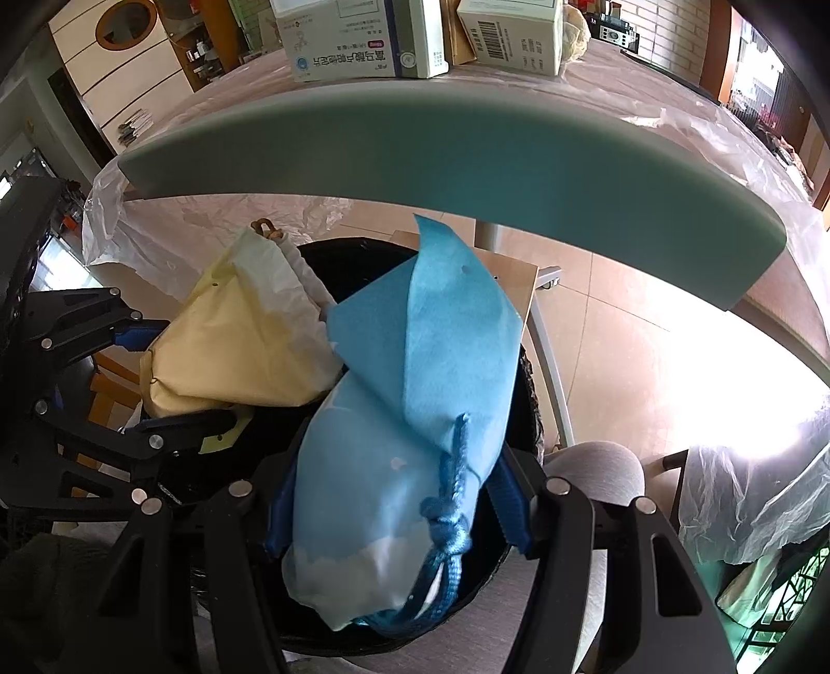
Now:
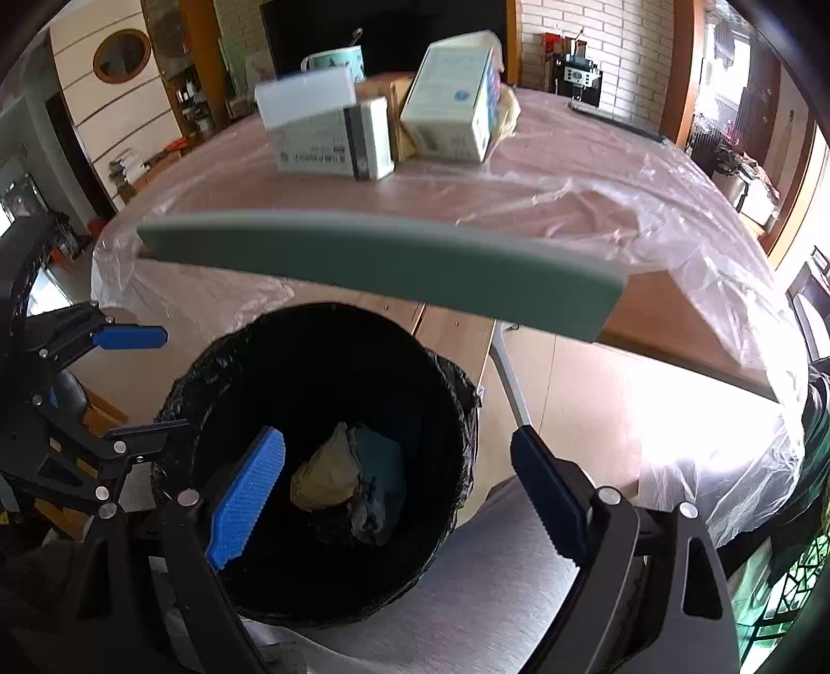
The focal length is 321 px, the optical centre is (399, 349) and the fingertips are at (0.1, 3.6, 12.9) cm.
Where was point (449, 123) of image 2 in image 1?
[522, 19]
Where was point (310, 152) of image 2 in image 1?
[336, 53]
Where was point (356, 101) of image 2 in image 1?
out of view
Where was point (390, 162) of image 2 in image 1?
[444, 62]
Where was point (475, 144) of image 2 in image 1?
[552, 52]
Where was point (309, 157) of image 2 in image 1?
[335, 59]
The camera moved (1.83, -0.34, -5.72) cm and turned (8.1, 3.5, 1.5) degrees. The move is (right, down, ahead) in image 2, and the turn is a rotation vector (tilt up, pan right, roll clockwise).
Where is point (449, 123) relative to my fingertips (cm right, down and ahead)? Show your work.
Match in image 1: (522, 19)
Lens distortion: too large to triangulate
Depth ~ 15.2 cm
Right of the camera ~ 3.0 cm
Down from the camera ~ -13.2 cm
Offset = (right, down, depth) - fingertips = (3.0, -13.2, 15.2) - (0.1, 3.6, 12.9) = (2.9, -16.8, 2.3) cm
If I closed now, would that point be between the fingertips? no
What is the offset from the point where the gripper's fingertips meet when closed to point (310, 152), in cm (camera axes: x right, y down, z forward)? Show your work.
Match in image 1: (336, 53)
Lens distortion: too large to triangulate
Depth ~ 17.9 cm
Right of the camera ~ -5.9 cm
Down from the camera ~ -13.1 cm
Offset = (right, down, depth) - fingertips = (-5.9, -13.1, 17.9) - (0.1, 3.6, 12.9) = (-6.0, -16.7, 5.0) cm
If I closed now, would that point be between the fingertips? no
